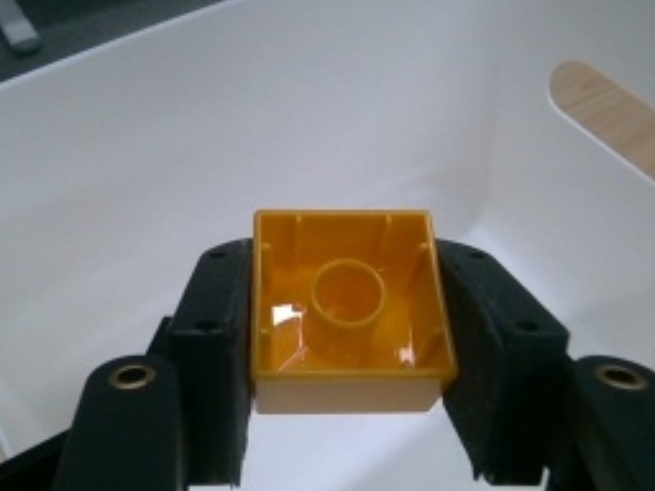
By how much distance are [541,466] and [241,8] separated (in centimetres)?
15.5

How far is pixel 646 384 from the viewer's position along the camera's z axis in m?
0.069

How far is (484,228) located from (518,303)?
0.788 ft

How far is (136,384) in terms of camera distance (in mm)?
65

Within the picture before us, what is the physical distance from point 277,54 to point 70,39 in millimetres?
1398

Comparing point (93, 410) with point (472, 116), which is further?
point (472, 116)

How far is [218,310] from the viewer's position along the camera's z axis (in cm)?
7.8

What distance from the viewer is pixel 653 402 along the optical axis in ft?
0.214

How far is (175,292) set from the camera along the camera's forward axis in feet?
0.845

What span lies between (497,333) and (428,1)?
0.627 feet

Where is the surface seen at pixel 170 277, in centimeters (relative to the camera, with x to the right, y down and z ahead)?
(-7.2, 1.5, 24.7)

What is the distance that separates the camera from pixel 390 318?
0.103 metres

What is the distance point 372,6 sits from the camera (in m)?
0.214

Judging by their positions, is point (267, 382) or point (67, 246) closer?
point (267, 382)

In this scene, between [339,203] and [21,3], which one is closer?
[339,203]

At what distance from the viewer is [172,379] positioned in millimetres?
66

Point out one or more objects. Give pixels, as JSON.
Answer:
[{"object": "orange block", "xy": [346, 308]}]

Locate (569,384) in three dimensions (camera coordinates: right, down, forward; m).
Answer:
(0.030, 0.017, 0.071)
